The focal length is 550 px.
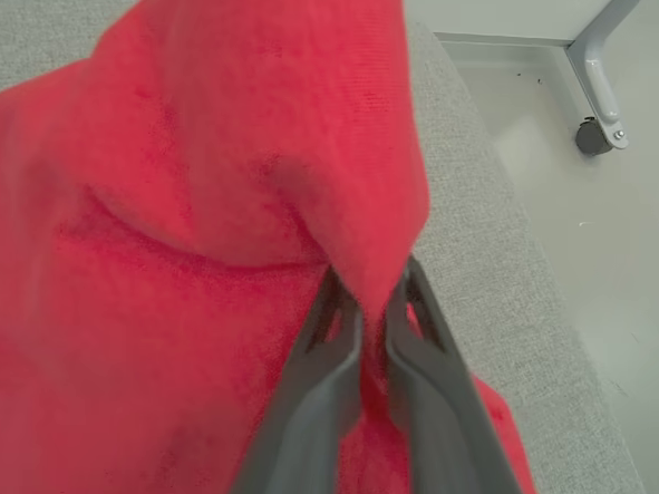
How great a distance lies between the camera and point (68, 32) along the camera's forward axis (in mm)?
281

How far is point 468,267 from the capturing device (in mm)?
296

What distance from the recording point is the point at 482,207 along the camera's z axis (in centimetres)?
31.3

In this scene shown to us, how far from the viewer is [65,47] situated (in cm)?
27.7

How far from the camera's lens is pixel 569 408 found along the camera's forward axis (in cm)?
27.6

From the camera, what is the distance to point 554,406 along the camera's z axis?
0.276 m

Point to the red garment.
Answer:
(141, 273)

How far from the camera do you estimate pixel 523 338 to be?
0.951ft
